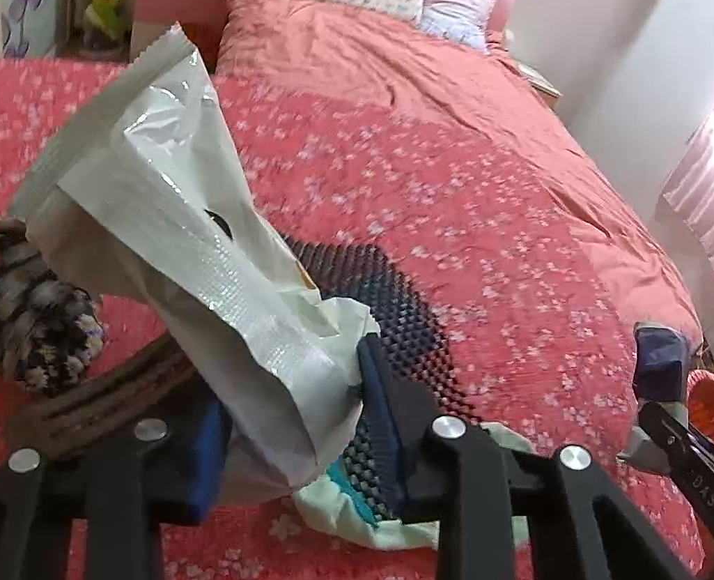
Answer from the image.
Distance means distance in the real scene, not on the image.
Query: Estimate the distance that separates the point at (647, 236) and the point at (253, 438). Say it as you would aloud.
Result: one thousand five hundred forty-four millimetres
Query: Estimate the distance that separates the point at (43, 75) and the point at (418, 130). Say it as you would aloud.
Result: three hundred eighty-seven millimetres
Query: Estimate the distance that separates the point at (535, 102) and the point at (533, 116). Say it as you would aloud.
Result: two hundred forty-five millimetres
